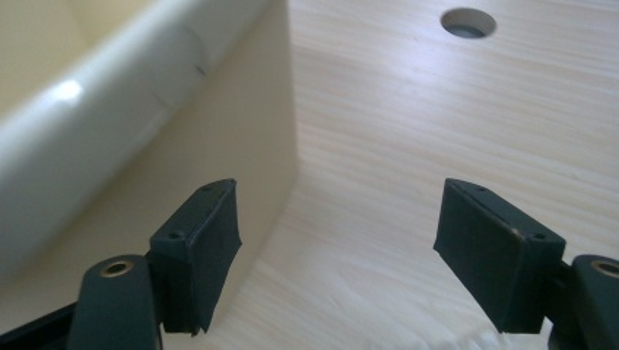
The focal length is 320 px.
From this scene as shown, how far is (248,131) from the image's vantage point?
13.8cm

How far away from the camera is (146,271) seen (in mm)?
60

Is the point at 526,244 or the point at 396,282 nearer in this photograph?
the point at 526,244

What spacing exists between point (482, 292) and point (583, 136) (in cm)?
21.5

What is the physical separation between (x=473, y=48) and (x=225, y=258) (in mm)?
288

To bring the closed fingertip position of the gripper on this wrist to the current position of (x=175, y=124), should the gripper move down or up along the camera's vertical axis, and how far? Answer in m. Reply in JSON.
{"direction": "up", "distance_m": 0.022}

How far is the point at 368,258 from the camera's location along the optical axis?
185mm

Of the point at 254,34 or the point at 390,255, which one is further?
the point at 390,255

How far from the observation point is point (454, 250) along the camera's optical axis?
0.089 meters

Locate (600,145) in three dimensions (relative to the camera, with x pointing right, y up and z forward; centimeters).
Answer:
(20.1, 2.2, 21.6)

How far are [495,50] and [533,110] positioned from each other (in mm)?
71

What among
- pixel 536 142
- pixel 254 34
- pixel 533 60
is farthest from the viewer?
pixel 533 60

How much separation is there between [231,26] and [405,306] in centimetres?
15.8

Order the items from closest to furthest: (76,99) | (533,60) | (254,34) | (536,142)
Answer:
(76,99)
(254,34)
(536,142)
(533,60)

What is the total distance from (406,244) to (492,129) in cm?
11.4

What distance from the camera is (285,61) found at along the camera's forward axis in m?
0.162

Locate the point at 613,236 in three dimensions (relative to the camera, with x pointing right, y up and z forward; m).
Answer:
(0.178, -0.035, 0.183)

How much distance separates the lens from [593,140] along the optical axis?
0.717 feet

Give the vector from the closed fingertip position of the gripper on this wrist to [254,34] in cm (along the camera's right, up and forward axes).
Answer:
(-2.8, 6.0, 0.2)

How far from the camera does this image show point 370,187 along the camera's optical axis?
21.0 cm

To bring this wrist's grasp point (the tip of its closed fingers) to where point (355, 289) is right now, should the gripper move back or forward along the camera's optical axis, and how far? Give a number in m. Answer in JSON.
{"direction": "forward", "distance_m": 0.064}

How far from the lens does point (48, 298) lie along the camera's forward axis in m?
0.068

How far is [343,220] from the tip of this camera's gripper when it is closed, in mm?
89

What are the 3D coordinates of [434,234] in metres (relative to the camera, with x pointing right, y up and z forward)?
(0.076, -0.035, 0.190)

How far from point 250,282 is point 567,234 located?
0.188 m

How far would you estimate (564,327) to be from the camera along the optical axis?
0.207 feet
